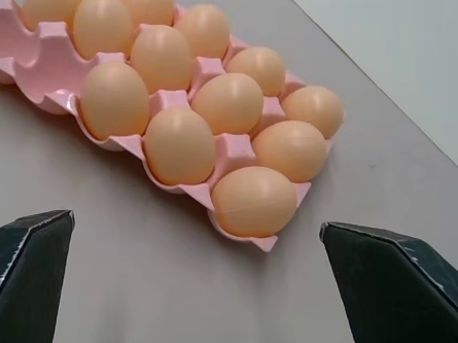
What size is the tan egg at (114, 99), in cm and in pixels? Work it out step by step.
True span ≈ 4.1 cm
Opposite edges: (114, 62), (114, 135)
Span in pixels = 135 - 62 = 73 px
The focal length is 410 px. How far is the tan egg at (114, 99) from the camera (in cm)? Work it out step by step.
Depth = focal length * true span / span in pixels = 410 * 4.1 / 73 = 23.0 cm
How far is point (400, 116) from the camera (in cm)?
34.0
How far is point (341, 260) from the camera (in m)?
0.093
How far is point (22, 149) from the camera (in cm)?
23.7
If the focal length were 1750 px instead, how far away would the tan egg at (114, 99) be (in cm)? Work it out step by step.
Depth = focal length * true span / span in pixels = 1750 * 4.1 / 73 = 98.3 cm
